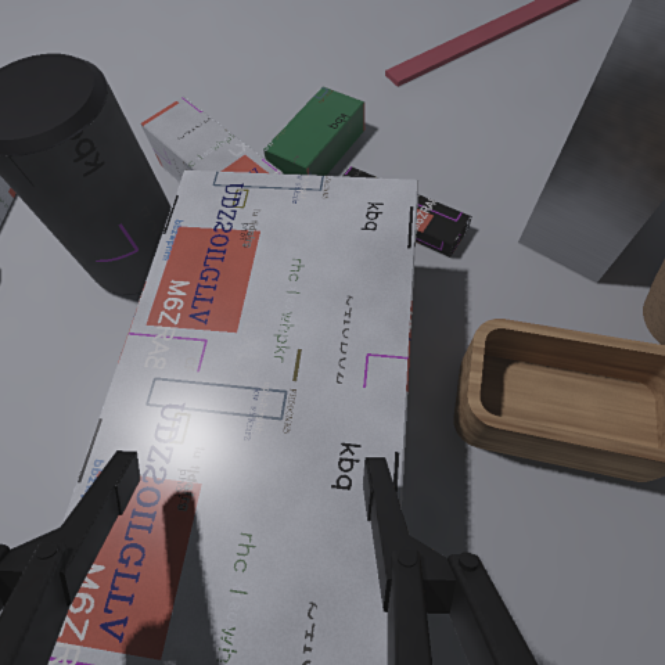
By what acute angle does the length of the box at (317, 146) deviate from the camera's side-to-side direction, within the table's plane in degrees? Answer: Approximately 57°
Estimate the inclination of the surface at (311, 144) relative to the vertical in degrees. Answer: Approximately 90°
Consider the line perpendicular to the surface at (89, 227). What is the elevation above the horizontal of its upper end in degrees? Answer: Approximately 0°
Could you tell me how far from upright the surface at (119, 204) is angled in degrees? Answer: Approximately 0°
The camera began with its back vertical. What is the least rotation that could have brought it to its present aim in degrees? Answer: Approximately 63°
